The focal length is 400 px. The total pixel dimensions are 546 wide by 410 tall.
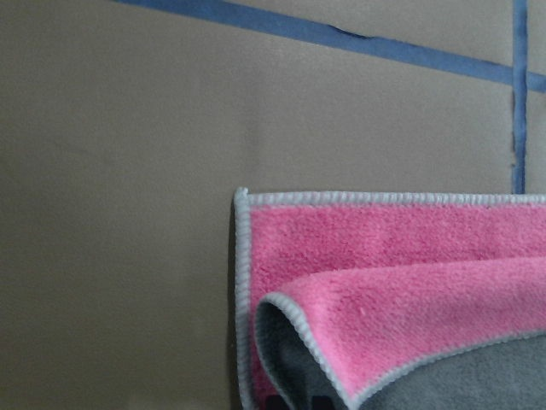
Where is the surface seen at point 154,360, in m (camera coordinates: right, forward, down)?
(-0.046, 0.154, 0.059)

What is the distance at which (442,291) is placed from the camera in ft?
0.55

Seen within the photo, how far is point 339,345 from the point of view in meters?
0.14

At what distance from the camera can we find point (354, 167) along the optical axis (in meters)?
0.18

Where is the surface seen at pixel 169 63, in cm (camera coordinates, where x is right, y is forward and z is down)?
(-4.2, 16.1, -5.8)

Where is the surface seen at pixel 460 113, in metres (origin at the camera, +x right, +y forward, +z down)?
(0.095, 0.202, -0.048)

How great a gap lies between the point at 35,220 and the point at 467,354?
188mm

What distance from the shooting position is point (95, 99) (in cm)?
15.2

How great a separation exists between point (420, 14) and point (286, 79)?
81 millimetres

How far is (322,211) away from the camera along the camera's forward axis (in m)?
0.17

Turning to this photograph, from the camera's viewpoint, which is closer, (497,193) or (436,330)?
(436,330)

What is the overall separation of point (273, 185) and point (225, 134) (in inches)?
1.17

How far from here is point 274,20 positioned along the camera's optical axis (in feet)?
0.57

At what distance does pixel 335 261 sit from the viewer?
175mm

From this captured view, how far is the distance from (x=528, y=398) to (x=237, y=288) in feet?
0.48

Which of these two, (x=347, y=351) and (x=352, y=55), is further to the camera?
(x=352, y=55)

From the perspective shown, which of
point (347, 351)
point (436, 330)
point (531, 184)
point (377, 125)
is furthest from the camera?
point (531, 184)

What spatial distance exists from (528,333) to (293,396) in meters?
0.12

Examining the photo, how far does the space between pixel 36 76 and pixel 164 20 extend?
0.05 m

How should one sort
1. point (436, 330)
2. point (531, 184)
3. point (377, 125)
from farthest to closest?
point (531, 184) > point (377, 125) > point (436, 330)

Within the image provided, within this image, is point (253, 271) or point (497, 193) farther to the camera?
point (497, 193)

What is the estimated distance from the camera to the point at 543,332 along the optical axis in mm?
191

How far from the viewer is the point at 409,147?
0.19m
